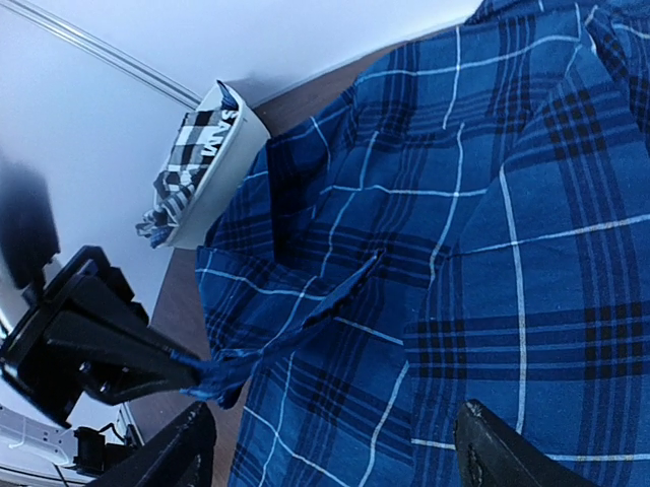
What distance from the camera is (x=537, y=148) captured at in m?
0.18

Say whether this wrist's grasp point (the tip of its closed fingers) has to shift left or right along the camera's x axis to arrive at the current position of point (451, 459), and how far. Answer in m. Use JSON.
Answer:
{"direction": "right", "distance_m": 0.071}

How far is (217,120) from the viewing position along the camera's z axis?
54.8 centimetres

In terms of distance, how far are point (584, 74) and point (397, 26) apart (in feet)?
1.03

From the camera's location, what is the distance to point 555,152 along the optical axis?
6.63 inches

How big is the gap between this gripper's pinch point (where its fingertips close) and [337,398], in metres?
0.17

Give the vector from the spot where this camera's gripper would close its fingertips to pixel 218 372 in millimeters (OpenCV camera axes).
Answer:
(-54, 7, 57)

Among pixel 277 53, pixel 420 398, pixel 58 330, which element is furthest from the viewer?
pixel 277 53

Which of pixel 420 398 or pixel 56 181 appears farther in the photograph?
pixel 56 181

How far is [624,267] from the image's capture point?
134 millimetres

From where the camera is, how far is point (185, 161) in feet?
1.83

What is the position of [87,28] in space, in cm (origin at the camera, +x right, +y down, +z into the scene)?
(-52.6, -46.4, 52.0)

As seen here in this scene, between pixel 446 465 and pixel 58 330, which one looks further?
pixel 446 465

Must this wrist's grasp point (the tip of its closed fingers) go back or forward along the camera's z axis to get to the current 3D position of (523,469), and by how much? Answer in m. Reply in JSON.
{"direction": "back", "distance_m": 0.038}

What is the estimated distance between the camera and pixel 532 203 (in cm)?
17.5

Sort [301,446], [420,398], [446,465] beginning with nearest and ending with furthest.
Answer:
1. [446,465]
2. [420,398]
3. [301,446]

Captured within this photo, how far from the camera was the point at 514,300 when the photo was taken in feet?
0.57

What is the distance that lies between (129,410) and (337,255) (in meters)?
0.66

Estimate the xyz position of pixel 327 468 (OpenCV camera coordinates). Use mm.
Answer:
(-2, 180, 233)

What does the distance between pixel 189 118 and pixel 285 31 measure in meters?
0.25

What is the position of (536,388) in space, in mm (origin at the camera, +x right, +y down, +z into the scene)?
(113, 80, 154)

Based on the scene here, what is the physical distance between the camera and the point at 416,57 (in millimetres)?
314

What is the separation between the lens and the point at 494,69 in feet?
0.81

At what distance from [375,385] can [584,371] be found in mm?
143

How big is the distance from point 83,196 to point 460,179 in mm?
726

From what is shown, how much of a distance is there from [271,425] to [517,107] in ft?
1.13

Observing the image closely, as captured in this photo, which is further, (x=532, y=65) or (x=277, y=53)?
(x=277, y=53)
